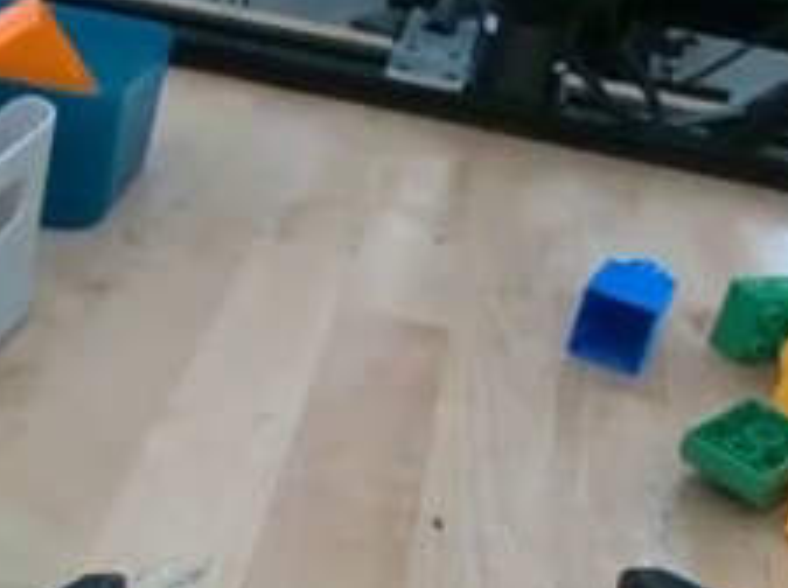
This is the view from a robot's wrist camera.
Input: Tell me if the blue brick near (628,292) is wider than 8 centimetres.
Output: no
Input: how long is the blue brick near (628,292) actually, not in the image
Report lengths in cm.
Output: 4.9 centimetres
